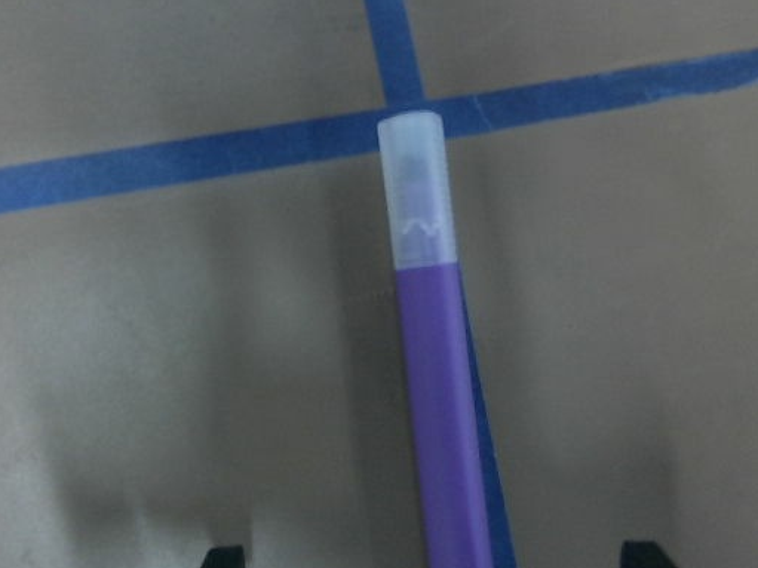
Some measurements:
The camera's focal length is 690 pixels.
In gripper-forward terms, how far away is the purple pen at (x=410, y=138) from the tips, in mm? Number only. 12
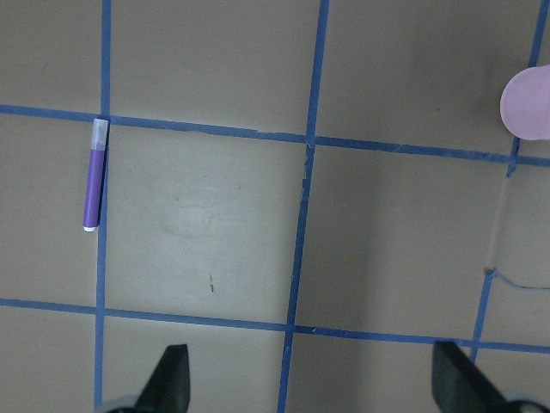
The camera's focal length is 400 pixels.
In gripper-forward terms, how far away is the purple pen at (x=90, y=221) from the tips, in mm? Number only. 315
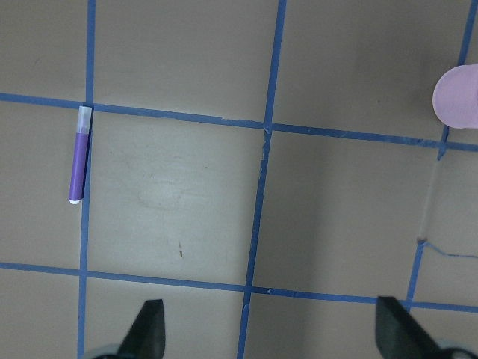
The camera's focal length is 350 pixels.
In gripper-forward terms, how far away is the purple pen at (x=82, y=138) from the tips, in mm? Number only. 313
